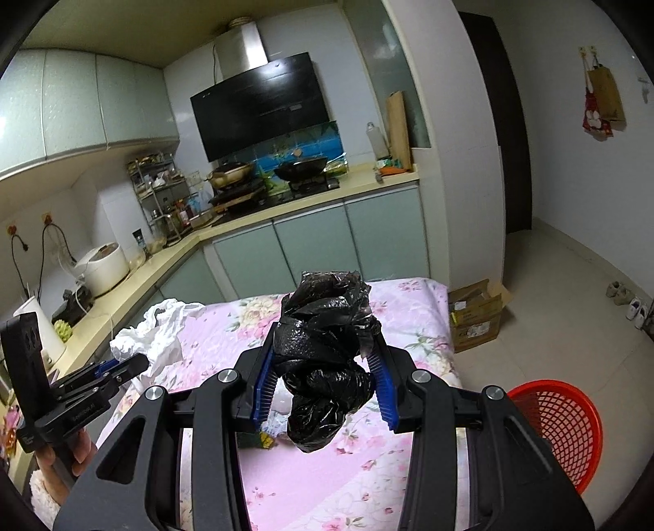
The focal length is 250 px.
Operator: closer one? point (416, 88) / point (236, 93)
Robot: point (416, 88)
Operator: Find which of point (361, 466) and point (133, 267) lies farther from the camera.
Robot: point (133, 267)
Operator: camera to point (274, 265) distance pls
Answer in m.
Robot: approx. 1.31 meters
Operator: Along the viewing direction, how far away is point (368, 230)? Answer in m.
Robot: approx. 1.23 meters
Operator: Point (202, 237): less than 0.7 meters from camera? (yes/no)
Robot: no
Operator: what's the real distance point (133, 267) to point (361, 466)
Answer in m.
Robot: approx. 1.37 meters
